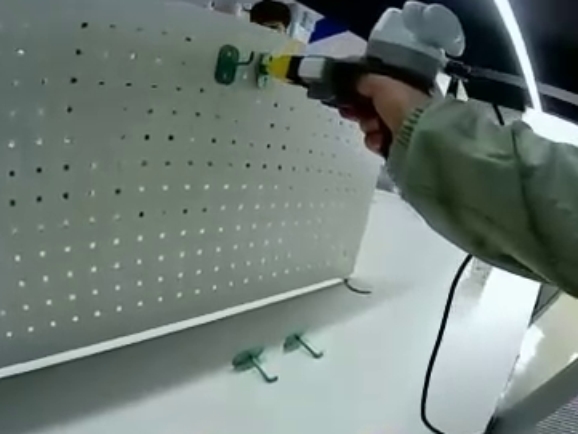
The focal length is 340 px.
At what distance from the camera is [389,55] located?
249 mm

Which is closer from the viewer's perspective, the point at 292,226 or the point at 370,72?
the point at 370,72

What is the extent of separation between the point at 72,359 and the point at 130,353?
6.9cm

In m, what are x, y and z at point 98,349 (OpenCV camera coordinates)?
(-0.213, 0.138, 0.311)

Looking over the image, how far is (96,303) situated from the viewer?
0.303 metres

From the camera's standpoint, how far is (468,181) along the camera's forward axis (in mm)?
212

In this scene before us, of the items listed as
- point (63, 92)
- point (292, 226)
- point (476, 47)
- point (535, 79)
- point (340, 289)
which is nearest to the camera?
point (63, 92)

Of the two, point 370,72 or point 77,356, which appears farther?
point 77,356

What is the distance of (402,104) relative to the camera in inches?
9.93

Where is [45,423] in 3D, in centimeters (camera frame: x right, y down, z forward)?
(-21.9, 16.9, 20.0)

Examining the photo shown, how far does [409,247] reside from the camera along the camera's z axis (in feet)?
3.234

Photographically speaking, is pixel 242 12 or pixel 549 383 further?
pixel 242 12

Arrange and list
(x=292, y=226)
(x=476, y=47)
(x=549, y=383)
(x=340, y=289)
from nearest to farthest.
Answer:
1. (x=549, y=383)
2. (x=292, y=226)
3. (x=340, y=289)
4. (x=476, y=47)

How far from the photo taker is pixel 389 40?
0.246 m

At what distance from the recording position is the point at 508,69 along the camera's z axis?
395.0cm

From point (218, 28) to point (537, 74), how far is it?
17.137 ft

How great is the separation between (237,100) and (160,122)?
3.59 inches

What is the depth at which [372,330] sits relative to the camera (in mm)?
476

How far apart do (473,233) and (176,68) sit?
0.293 m

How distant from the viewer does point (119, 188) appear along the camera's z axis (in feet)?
0.956

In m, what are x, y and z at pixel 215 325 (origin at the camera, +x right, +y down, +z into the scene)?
(-0.095, 0.138, 0.412)

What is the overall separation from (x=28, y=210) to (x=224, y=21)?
260mm

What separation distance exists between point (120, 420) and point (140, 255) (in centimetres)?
16.7
